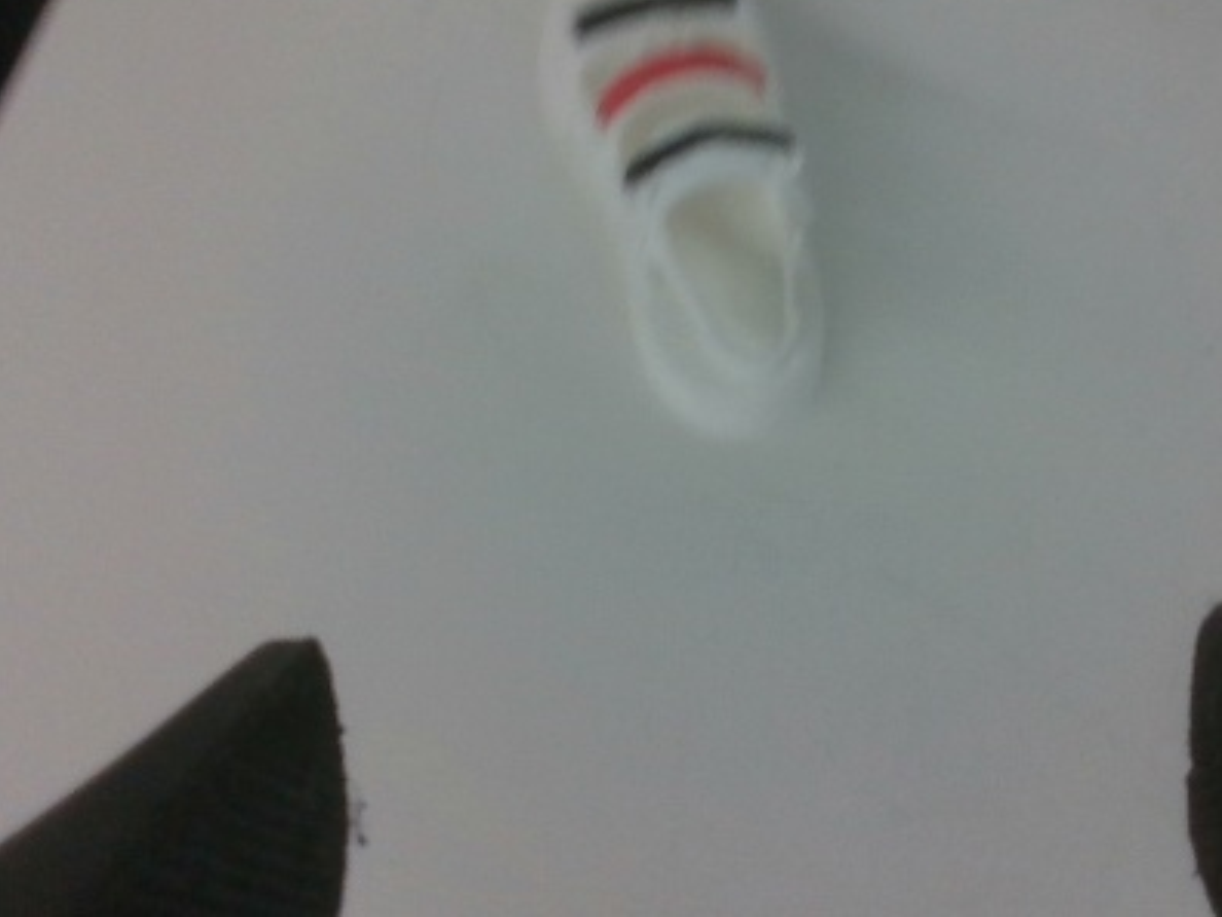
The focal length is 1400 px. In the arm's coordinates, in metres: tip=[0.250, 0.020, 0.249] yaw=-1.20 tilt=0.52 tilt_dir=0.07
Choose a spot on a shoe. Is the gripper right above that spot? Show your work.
Shoe: pixel (689, 177)
Going straight down, the gripper lands at: (607, 607)
Gap right in the picture ≈ 0.017 m
Gap up in the picture ≈ 0.095 m
Picture right, in the arm's axes = (cos(yaw), sin(yaw)) = (cos(-1.20), sin(-1.20)) = (0.362, -0.932)
Picture up, in the arm's axes = (-sin(yaw), cos(yaw)) = (0.932, 0.362)
Move = gap right × picture right + gap up × picture up = 0.017 × (0.362, -0.932) + 0.095 × (0.932, 0.362) = (0.095, 0.019) m
New position = tip + move = (0.250, 0.020) + (0.095, 0.019) = (0.345, 0.039) m
Length of the move = √(0.095² + 0.019²) = 0.097 m
Lined up (within 0.02 m)? 0.097 ≥ 0.02, so no
